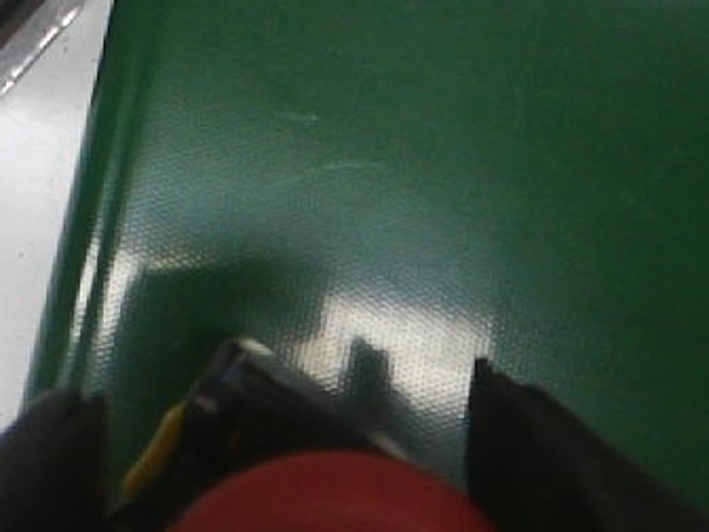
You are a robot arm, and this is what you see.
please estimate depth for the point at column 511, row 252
~18.0 cm
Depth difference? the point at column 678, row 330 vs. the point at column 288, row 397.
~5.1 cm
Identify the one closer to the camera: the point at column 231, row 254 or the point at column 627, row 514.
the point at column 627, row 514
